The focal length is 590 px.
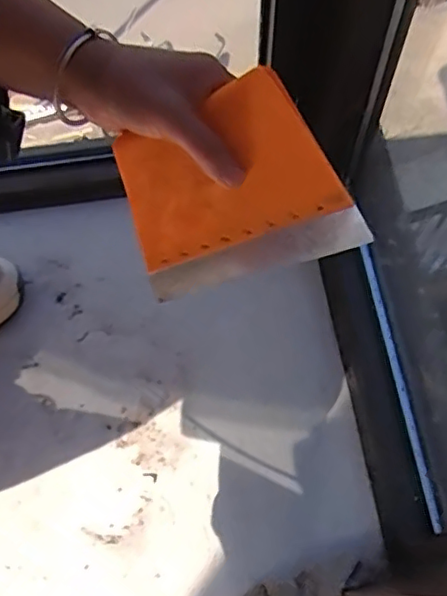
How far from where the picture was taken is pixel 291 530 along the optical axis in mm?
528

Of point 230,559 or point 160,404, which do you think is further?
point 160,404

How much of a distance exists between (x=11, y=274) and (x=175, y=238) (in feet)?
0.850

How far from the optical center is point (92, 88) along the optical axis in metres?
0.380

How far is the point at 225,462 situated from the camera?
1.845ft

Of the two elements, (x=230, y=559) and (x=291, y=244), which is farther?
(x=230, y=559)

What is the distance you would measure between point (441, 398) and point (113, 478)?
341 mm

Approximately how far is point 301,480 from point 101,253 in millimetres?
326

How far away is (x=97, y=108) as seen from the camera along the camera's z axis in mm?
391

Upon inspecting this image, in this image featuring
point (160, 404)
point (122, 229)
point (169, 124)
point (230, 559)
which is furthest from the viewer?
point (122, 229)

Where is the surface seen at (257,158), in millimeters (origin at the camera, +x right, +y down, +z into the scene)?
(22, -89, 390)

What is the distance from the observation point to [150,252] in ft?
1.475

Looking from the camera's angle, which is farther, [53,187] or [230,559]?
[53,187]

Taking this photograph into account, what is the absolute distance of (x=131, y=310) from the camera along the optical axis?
0.643 m

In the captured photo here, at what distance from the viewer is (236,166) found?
390 mm

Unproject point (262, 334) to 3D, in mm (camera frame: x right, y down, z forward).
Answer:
(41, 38, 616)

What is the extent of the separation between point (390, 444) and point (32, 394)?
358 mm

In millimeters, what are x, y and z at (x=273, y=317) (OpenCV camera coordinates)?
(52, 21, 619)

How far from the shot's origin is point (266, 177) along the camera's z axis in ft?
1.287

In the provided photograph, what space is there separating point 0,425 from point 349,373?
1.165ft

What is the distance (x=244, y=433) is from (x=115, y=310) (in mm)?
194

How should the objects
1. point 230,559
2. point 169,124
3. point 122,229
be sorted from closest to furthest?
point 169,124 < point 230,559 < point 122,229

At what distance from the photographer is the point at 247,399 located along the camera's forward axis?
0.591 meters
